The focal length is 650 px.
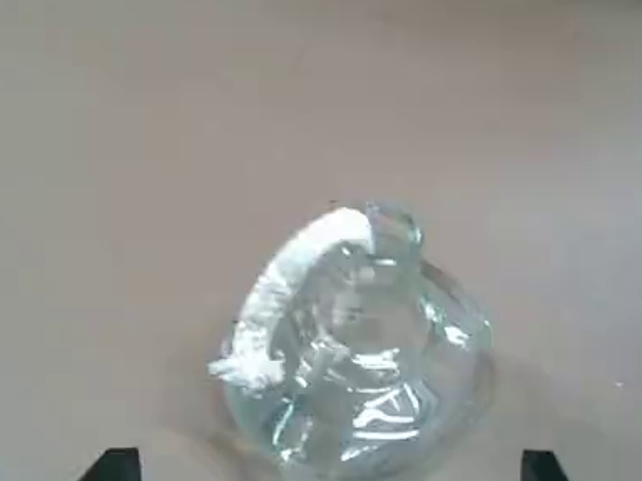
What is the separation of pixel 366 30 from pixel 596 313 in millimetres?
238

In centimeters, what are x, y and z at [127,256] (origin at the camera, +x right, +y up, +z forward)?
(-7.7, -0.6, 26.7)

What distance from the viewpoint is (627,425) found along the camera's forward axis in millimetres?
220

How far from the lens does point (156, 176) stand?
303 millimetres

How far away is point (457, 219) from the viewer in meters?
0.290

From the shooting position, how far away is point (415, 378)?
21.2 cm

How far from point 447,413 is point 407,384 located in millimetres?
19

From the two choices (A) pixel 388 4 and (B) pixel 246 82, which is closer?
(B) pixel 246 82

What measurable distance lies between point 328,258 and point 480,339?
80 millimetres

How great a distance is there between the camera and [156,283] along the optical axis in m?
0.258

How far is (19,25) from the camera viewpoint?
15.36 inches

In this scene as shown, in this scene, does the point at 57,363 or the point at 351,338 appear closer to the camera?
the point at 351,338

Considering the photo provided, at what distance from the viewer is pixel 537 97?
1.198 ft

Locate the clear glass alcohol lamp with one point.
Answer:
(358,363)

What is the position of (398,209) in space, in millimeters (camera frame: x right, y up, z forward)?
(35, 14, 292)

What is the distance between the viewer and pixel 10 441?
0.689 ft

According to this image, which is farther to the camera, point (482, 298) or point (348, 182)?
point (348, 182)

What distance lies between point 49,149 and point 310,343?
7.32 inches
